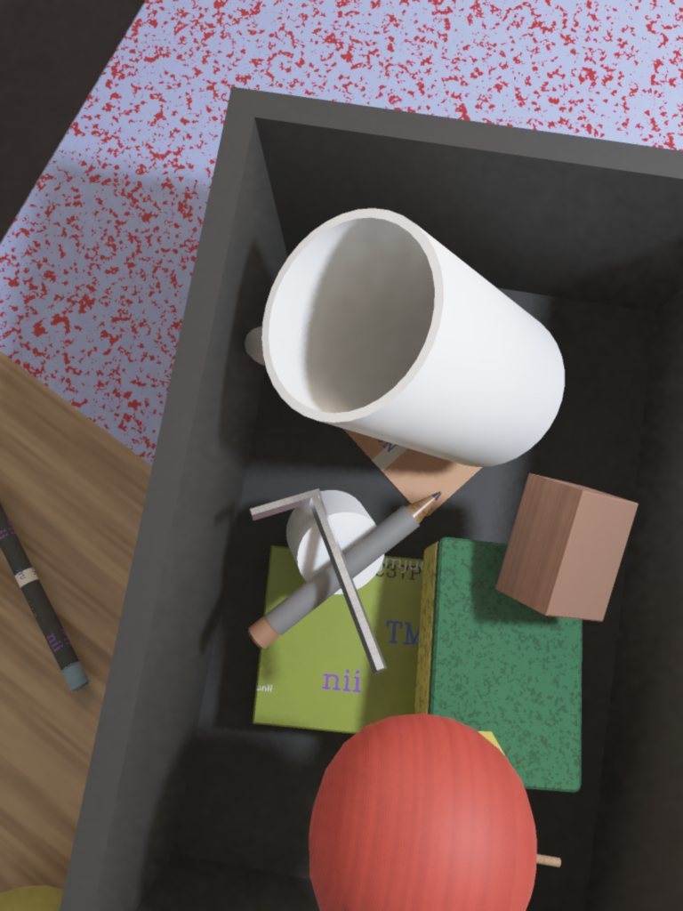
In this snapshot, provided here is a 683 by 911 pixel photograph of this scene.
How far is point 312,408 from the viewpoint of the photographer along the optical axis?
0.251 metres

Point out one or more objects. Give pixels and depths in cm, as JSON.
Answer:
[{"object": "pen", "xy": [328, 576], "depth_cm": 29.0}, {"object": "sponge", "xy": [500, 664], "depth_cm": 28.7}]

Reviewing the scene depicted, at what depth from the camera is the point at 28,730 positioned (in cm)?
35.1

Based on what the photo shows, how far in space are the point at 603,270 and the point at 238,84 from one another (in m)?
0.209

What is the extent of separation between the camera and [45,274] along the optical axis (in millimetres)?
384

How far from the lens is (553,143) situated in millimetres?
259

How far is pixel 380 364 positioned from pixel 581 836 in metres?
0.223

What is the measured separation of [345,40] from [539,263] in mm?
167

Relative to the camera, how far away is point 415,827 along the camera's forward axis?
20.0cm

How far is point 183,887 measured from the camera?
12.09 inches

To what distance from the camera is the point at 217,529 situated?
0.318m

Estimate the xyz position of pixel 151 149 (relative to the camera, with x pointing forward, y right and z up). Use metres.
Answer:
(0.393, -0.097, 0.156)

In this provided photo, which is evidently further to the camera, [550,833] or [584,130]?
[584,130]

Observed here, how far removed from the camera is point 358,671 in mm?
321

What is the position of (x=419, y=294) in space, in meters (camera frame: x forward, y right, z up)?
(0.309, 0.031, 0.065)

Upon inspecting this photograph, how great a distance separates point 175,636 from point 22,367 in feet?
0.583

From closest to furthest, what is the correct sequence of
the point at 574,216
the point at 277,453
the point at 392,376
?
the point at 574,216, the point at 392,376, the point at 277,453

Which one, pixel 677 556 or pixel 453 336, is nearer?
pixel 453 336
